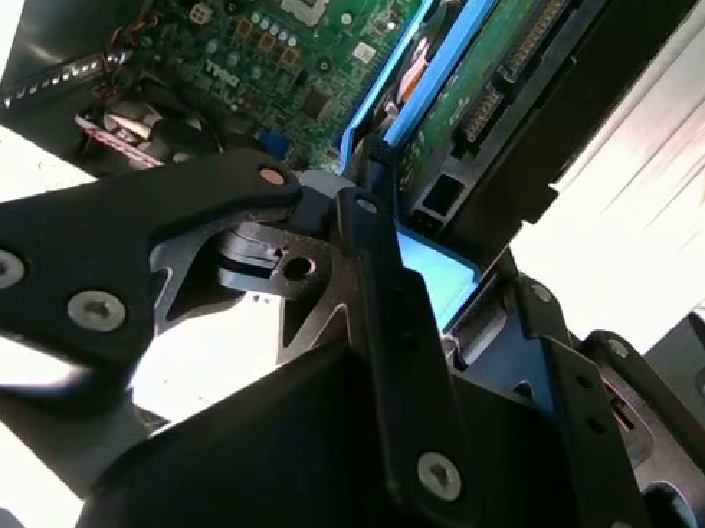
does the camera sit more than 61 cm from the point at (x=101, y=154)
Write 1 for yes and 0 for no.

0

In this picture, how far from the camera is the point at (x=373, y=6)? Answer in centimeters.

38.2

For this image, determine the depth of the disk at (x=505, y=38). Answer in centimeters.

11.8

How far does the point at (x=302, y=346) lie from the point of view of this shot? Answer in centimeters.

10.6

